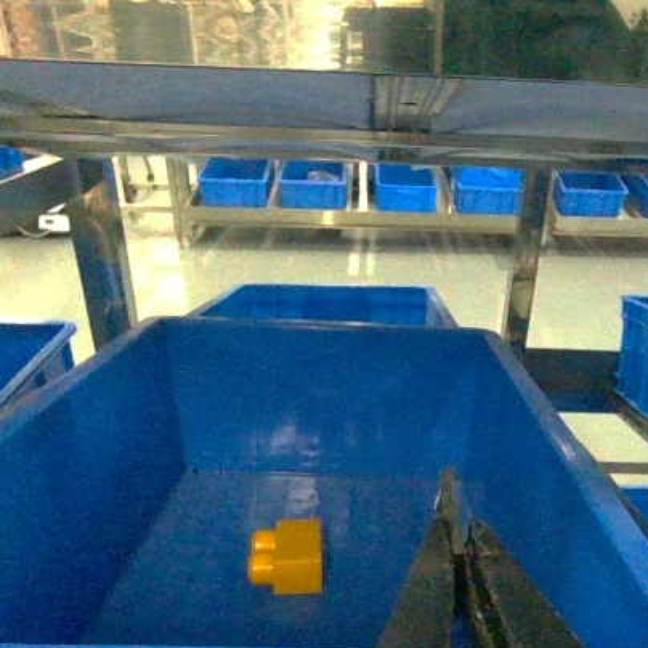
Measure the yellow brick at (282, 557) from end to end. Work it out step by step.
True size ≈ 6.0 cm
Edges: (249, 557), (323, 557)
Size in the image = 323 - 249 = 74 px
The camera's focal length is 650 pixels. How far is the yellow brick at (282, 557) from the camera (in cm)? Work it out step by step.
Depth = focal length · true size / size in the image = 650 · 6.0 / 74 = 52.7 cm
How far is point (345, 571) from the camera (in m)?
0.552
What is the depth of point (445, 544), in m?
0.090
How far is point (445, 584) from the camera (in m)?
0.082
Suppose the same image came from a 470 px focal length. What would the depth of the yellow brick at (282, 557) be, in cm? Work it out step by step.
Depth = focal length · true size / size in the image = 470 · 6.0 / 74 = 38.1 cm
